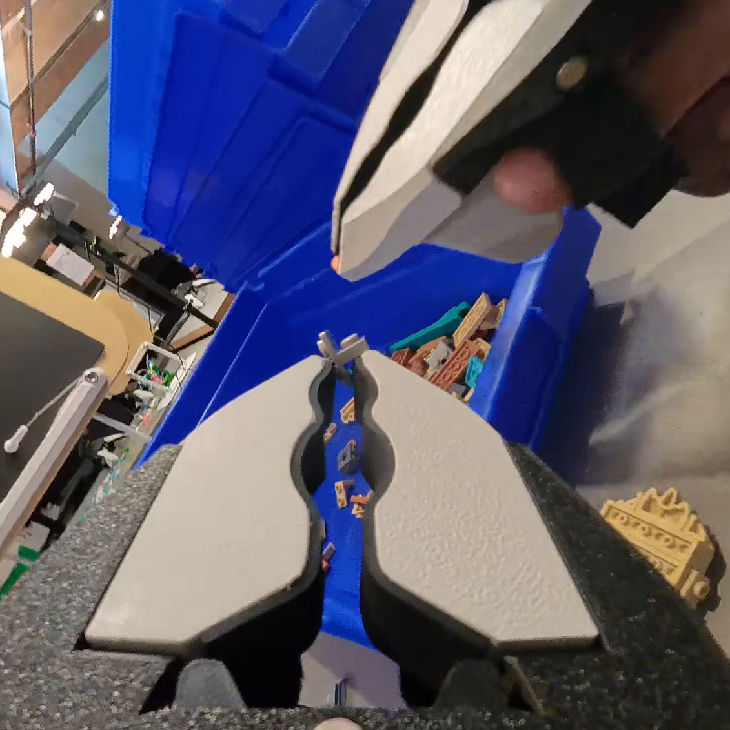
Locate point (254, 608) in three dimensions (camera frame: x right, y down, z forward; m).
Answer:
(-0.015, 0.032, 0.064)

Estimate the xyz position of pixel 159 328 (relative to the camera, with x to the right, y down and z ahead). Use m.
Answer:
(-0.826, -0.133, 2.034)

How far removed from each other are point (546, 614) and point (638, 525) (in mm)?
123

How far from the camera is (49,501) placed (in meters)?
2.10

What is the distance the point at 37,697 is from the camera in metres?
0.05

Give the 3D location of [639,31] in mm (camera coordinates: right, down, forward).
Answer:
(60, -73, 125)

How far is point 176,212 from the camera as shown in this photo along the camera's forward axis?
44.5 centimetres

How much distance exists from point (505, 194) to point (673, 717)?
0.12 metres

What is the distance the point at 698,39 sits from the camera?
0.12 meters

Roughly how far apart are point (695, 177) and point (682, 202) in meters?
0.10

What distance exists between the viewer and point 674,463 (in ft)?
0.61

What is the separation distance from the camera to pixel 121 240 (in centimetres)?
471.0

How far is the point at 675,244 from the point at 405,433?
20.9 cm

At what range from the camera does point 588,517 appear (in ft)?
0.26

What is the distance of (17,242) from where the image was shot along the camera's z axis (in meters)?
1.50

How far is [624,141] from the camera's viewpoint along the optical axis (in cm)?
13.3
